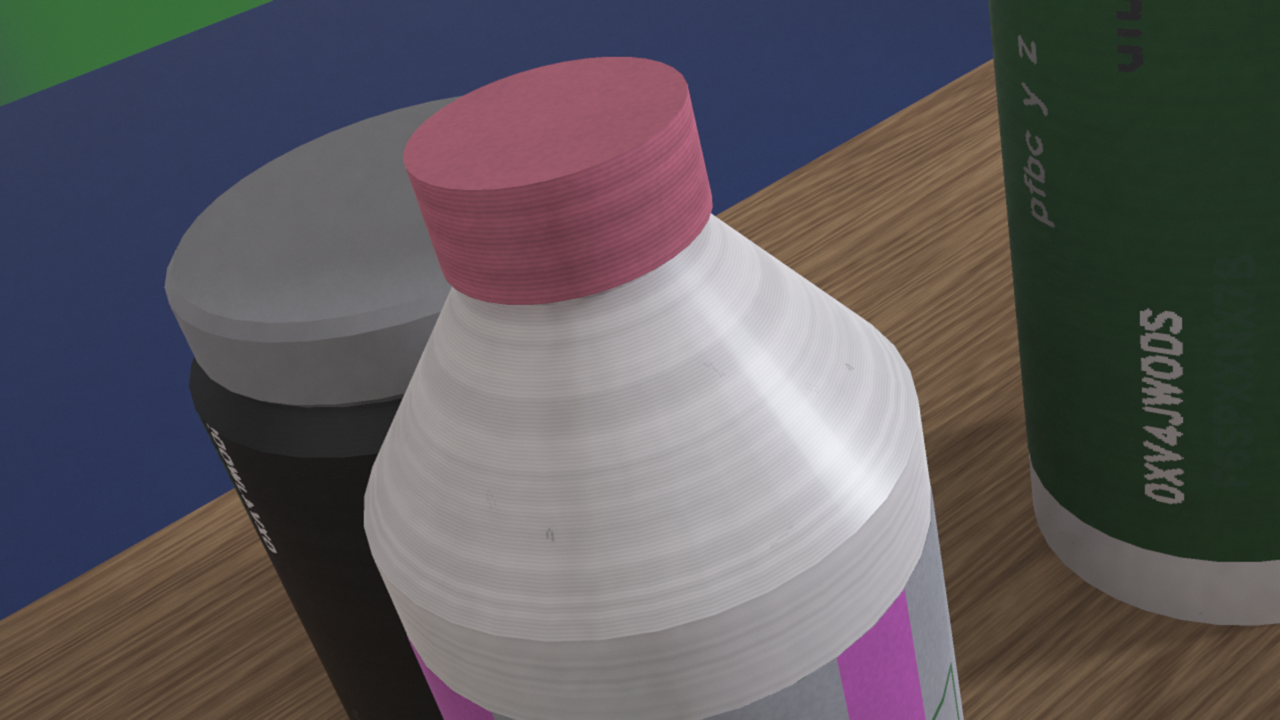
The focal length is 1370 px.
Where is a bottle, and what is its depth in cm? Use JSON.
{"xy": [645, 439], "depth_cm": 13.6}
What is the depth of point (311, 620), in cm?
23.2
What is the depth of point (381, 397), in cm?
19.4
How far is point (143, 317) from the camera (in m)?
2.729
